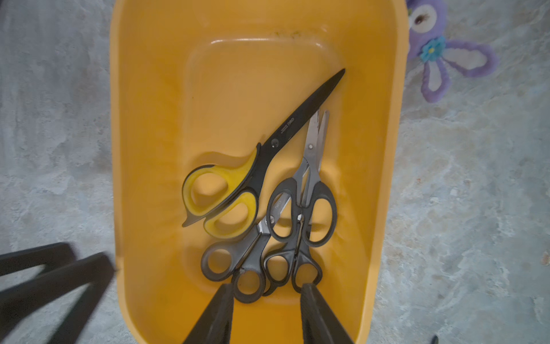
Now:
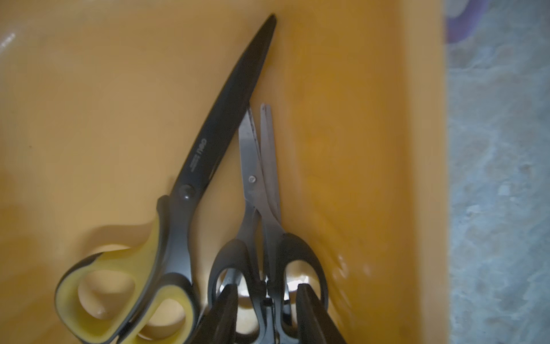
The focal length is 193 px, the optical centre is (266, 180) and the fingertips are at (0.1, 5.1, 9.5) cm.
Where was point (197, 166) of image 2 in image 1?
[284, 131]
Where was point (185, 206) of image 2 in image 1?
[270, 151]
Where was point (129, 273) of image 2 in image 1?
[229, 179]
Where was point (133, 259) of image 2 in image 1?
[234, 171]
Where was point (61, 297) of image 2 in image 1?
[188, 182]
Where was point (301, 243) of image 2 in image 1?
[327, 189]
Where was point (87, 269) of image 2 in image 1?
[208, 170]
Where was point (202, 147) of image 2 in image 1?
[290, 122]
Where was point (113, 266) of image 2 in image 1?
[222, 172]
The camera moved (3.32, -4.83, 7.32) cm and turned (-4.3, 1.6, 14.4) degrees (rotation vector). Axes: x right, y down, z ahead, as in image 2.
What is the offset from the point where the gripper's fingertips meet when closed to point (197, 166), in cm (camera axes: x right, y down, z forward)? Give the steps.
Same point in image 1: (284, 131)
Lens distortion: small
Without the rotation = (284, 131) rotated by (4.3, -1.6, -14.4) degrees = (264, 113)
Parallax in x = 264 - 197 = 67 px
Pixels from centre = 264 - 266 = -2 px
Depth = (focal length · move right - pixels from centre · move ahead) / parallax = (193 · 3.32 - (-2) · 7.32) / 67 = (640.76 - (-14.64)) / 67 = 655.4 / 67 = 9.8 cm
Right of the camera = (x - centre x) · depth / focal length = (197 - 266) · 9.8 / 193 = -3.5 cm
Down from the camera = (y - centre y) · depth / focal length = (166 - 180) · 9.8 / 193 = -0.7 cm
Offset = (right, down, depth) - fingertips = (-3.5, -0.7, 9.8) - (0.1, 5.1, 9.5) = (-3.6, -5.8, 0.3) cm
Between the fingers? no
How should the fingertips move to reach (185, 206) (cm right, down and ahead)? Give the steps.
Same point in image 1: (270, 151)
Lens distortion: small
Without the rotation = (270, 151) rotated by (4.3, -1.6, -14.4) degrees = (255, 137)
Parallax in x = 255 - 185 = 70 px
Pixels from centre = 255 - 266 = -11 px
Depth = (focal length · move right - pixels from centre · move ahead) / parallax = (193 · 3.32 - (-11) · 7.32) / 70 = (640.76 - (-80.52)) / 70 = 721.28 / 70 = 10.3 cm
Right of the camera = (x - centre x) · depth / focal length = (185 - 266) · 10.3 / 193 = -4.3 cm
Down from the camera = (y - centre y) · depth / focal length = (206 - 180) · 10.3 / 193 = 1.4 cm
Offset = (right, down, depth) - fingertips = (-4.3, 1.4, 10.3) - (0.1, 5.1, 9.5) = (-4.4, -3.7, 0.8) cm
Between the fingers? no
